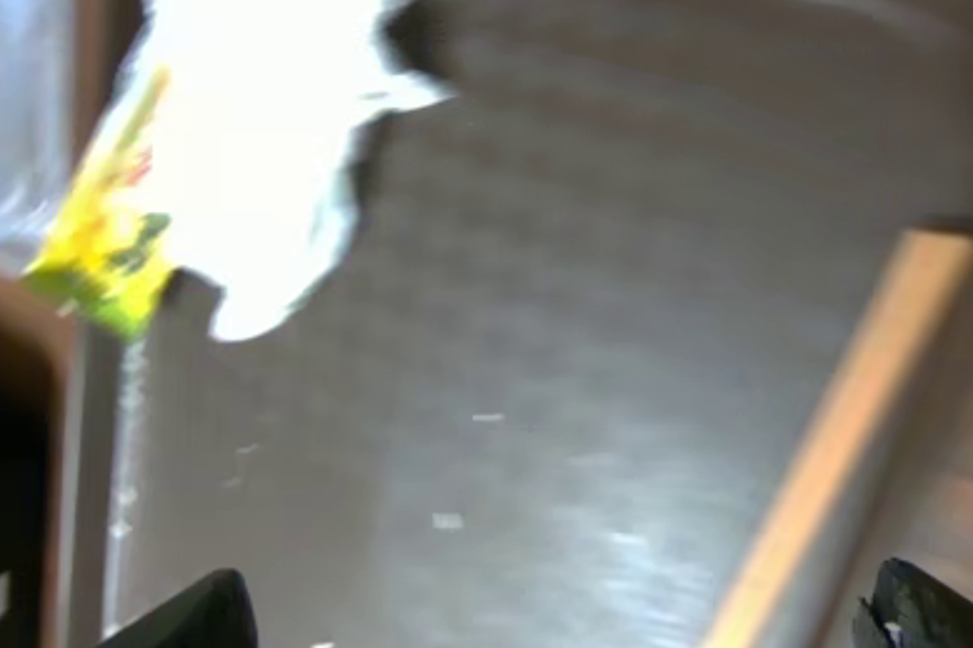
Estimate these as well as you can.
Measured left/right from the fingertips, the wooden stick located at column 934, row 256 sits 9.0 centimetres to the right.
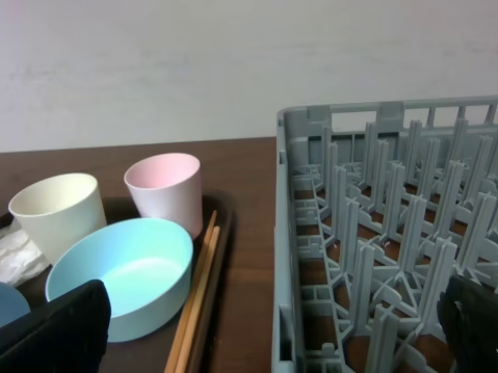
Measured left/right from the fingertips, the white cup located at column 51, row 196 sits 22.5 centimetres to the left.
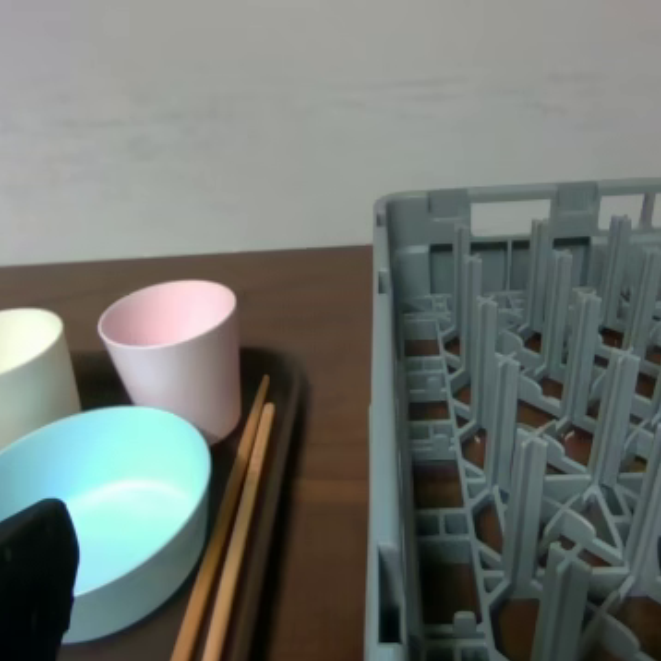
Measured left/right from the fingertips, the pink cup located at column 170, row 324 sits 12.1 centimetres to the left.
